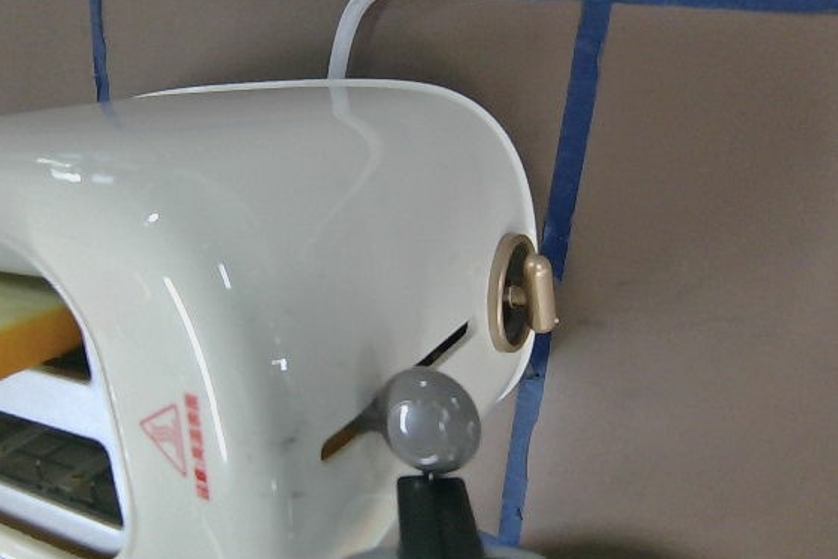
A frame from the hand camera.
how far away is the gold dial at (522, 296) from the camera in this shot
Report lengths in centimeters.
22.7 centimeters

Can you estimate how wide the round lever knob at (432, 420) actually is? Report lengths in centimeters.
2.5 centimeters

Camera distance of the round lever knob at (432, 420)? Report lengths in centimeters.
15.3 centimeters

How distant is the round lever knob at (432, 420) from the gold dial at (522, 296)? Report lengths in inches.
3.4 inches

